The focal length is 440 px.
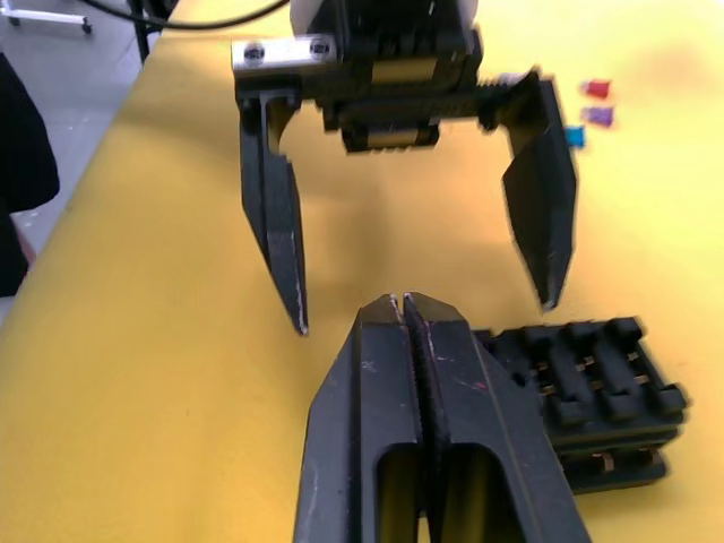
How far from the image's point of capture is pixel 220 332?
0.158 metres

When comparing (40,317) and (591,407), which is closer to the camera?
(591,407)

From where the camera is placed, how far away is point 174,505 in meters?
0.122

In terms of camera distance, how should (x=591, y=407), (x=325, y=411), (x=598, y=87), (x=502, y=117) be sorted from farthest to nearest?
(x=598, y=87) > (x=502, y=117) > (x=591, y=407) > (x=325, y=411)

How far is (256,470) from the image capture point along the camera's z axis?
0.421 ft

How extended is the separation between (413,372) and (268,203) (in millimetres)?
78

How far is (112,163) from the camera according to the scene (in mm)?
220

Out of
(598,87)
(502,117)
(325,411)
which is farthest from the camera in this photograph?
(598,87)

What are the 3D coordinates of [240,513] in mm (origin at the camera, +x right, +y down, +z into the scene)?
(-33, 66, 121)

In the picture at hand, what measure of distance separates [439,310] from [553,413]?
0.183 feet

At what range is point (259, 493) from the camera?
0.408 ft

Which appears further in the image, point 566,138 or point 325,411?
point 566,138

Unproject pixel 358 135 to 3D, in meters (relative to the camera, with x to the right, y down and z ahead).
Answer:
(-0.001, -0.050, 0.164)

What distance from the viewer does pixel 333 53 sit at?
0.435 feet

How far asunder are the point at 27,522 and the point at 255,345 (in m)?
0.076

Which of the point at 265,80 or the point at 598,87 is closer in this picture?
the point at 265,80

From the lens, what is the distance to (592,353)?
0.426 ft

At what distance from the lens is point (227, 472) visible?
0.419 feet

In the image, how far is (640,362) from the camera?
128 millimetres

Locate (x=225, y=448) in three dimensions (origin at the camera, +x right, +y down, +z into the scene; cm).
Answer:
(-4.1, 5.3, 13.2)

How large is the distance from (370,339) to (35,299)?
0.504 ft

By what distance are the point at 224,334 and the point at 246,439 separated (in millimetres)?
39

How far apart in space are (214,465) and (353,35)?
0.131 metres
